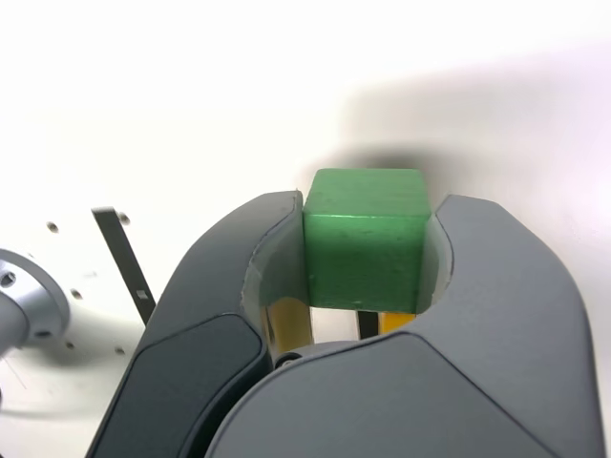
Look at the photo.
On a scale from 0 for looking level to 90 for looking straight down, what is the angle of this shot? 61°
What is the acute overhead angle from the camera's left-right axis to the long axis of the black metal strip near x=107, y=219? 80°
